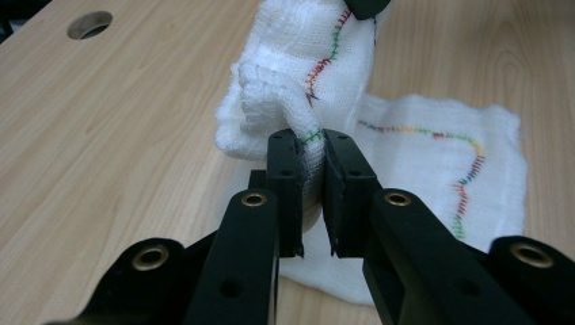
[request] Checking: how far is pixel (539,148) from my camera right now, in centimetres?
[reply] 18.2 cm.
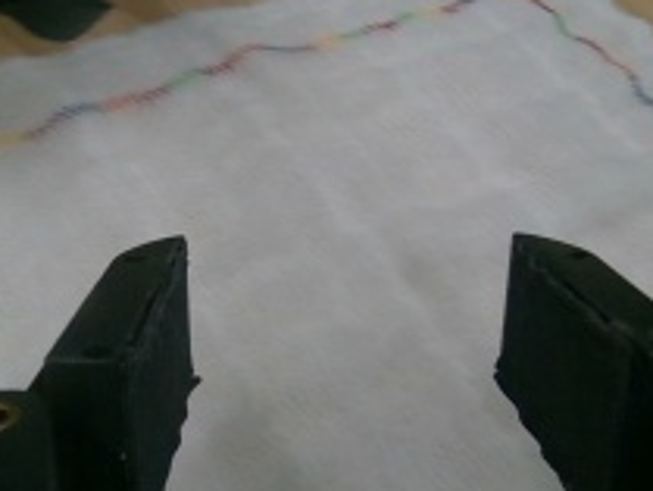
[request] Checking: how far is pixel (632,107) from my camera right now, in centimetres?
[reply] 23.0 cm.
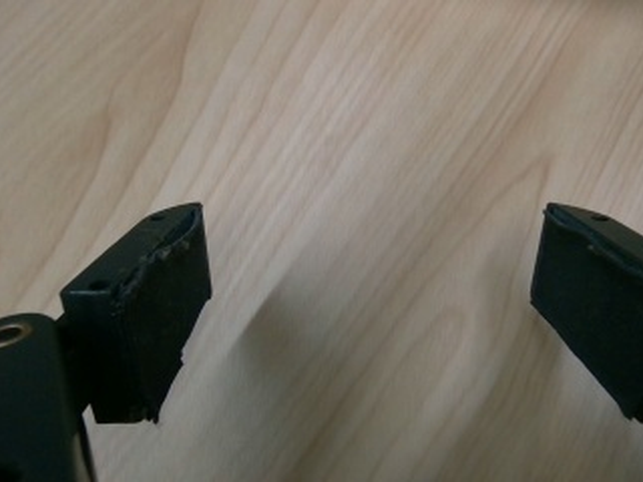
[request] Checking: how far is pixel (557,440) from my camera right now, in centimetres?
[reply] 9.1 cm.
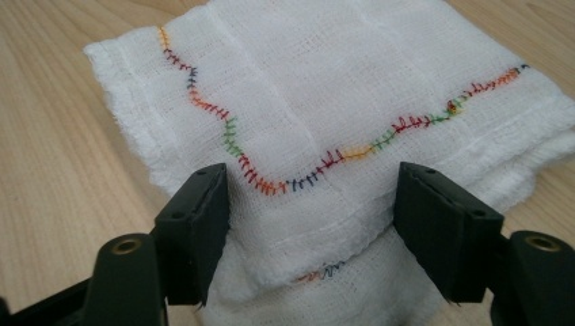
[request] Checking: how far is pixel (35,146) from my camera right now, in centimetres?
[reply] 12.5 cm.
